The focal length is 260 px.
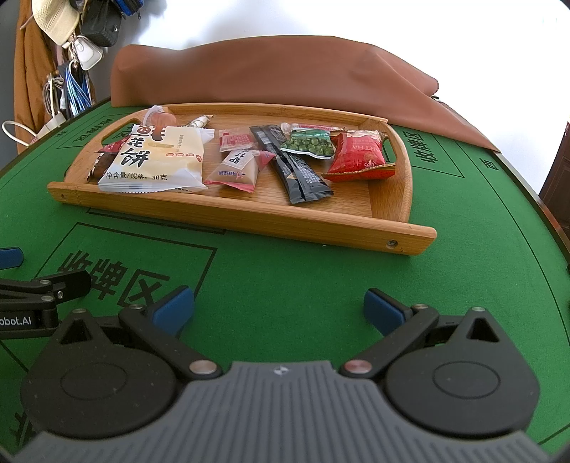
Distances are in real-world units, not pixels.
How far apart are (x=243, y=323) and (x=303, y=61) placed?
0.49 m

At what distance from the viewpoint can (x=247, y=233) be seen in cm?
19.9

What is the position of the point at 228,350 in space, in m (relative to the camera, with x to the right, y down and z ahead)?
(-0.029, 0.068, 0.132)

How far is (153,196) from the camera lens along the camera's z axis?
0.619 ft

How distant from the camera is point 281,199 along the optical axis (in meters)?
0.22

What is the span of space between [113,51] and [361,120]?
1.18 metres

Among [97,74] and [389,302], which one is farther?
[97,74]

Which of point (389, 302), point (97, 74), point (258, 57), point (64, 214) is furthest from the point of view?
point (97, 74)

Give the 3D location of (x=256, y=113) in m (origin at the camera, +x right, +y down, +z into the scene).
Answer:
(-0.036, -0.170, 0.372)

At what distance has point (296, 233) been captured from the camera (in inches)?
7.31

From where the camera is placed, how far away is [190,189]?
7.91 inches

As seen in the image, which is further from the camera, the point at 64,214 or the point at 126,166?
the point at 64,214

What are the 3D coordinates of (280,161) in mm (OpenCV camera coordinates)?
(0, -60, 241)

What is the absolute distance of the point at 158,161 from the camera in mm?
202

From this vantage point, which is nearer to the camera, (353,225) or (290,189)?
(353,225)

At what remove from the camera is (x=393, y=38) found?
669 mm

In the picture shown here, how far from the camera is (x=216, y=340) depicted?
0.448 feet

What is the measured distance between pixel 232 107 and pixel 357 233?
0.985 ft

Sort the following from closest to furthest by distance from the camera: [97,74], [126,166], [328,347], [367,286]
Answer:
[328,347] < [367,286] < [126,166] < [97,74]

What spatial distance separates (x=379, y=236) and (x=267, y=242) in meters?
0.08

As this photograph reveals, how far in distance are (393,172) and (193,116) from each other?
31.8 centimetres

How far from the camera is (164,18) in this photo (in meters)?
0.73

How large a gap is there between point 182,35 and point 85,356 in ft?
3.65
